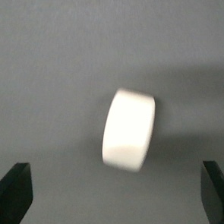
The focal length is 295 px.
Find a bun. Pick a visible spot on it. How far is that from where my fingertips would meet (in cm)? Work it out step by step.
Where the fingertips would meet: pixel (117, 181), depth ≈ 16.4 cm
Bun: pixel (129, 130), depth ≈ 22.0 cm
Ahead = object depth - fingertip depth = 22.0 - 16.4 = 5.6 cm
Right of the fingertips ≈ 0.5 cm
Down from the fingertips ≈ -1.7 cm
Straight-line distance = sqrt(ahead^2 + right^2 + down^2) = sqrt(5.6^2 + 0.5^2 + (-1.7)^2) = 5.9 cm
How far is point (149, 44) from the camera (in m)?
0.257
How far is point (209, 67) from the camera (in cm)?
25.6
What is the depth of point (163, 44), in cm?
25.6
